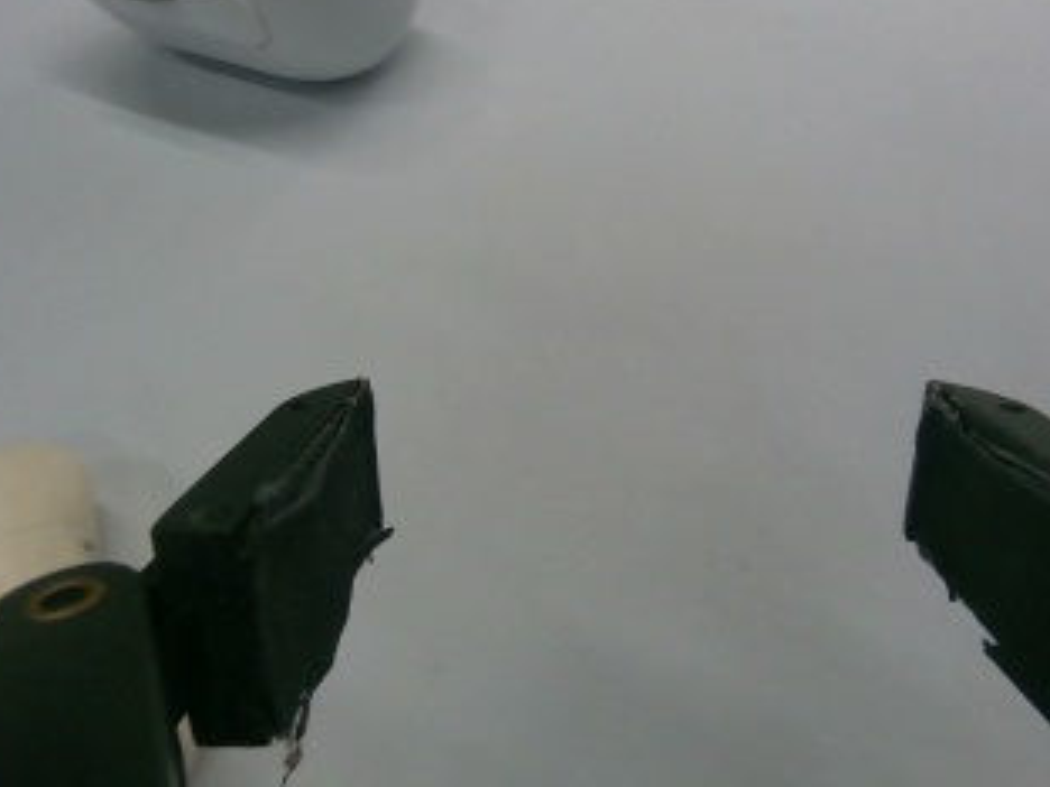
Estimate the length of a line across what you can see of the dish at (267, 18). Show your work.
Real span ≈ 9.5 cm
Edge pixels: (132, 30), (408, 30)
Apparent span = 408 − 132 = 276 px
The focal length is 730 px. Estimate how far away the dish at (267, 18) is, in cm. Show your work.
Depth = focal length × real span / apparent span = 730 × 9.5 / 276 = 25.1 cm
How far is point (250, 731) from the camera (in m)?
0.067
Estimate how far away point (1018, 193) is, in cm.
25.0
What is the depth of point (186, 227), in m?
0.235
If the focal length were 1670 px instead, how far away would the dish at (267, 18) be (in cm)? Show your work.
Depth = focal length × real span / apparent span = 1670 × 9.5 / 276 = 57.5 cm
